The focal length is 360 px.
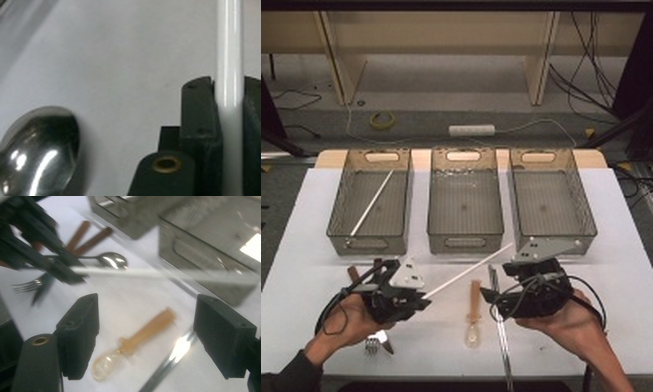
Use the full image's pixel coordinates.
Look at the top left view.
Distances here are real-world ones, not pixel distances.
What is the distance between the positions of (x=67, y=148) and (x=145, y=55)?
0.186ft

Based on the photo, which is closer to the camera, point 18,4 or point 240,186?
point 240,186

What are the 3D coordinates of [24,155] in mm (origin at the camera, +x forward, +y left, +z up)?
(169, 45, -25)

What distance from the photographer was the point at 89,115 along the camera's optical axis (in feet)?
0.580

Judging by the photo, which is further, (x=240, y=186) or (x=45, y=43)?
(x=45, y=43)

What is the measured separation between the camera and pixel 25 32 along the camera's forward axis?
198mm

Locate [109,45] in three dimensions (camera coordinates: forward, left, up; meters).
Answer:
(0.186, 0.010, 0.027)

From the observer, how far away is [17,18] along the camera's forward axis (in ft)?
0.661

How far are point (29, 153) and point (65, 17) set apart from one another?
0.072m

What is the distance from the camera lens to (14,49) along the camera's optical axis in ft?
0.644

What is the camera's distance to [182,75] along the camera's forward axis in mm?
173

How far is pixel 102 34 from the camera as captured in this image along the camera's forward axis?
188 millimetres

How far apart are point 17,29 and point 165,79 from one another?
0.084 meters

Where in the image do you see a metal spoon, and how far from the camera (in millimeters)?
(37, 158), 168 millimeters

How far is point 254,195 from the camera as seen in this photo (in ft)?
0.247

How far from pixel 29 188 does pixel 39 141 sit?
0.021 meters

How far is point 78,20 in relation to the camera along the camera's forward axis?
194 millimetres
